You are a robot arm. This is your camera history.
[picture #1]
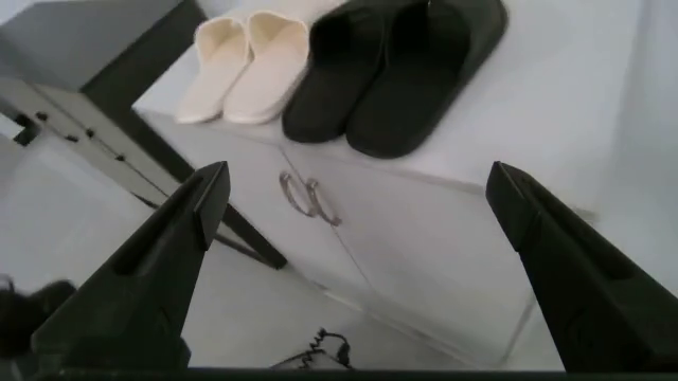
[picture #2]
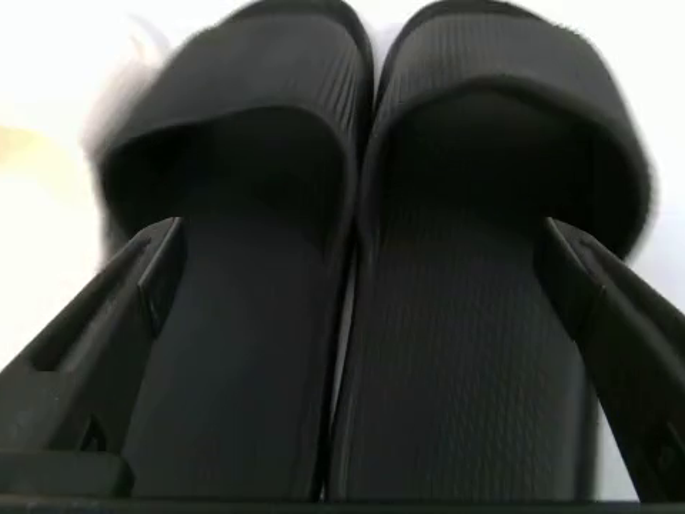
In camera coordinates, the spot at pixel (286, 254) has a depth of 20 cm.
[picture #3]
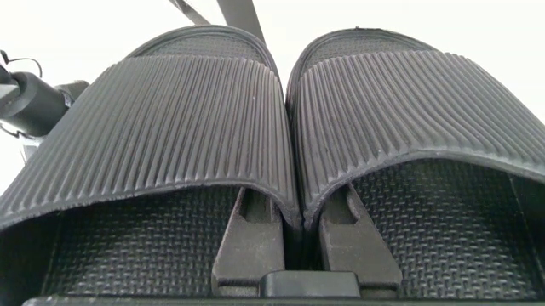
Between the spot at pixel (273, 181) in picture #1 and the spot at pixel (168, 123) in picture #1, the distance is 19 cm.
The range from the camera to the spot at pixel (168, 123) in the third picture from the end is 51 cm.
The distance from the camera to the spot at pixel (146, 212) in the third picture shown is 10 cm.
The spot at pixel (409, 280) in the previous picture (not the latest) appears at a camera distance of 19 cm.
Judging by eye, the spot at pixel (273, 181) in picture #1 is 47 cm from the camera.
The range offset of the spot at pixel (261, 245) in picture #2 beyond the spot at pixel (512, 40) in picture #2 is 4 cm.
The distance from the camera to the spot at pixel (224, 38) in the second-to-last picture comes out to 19 cm.
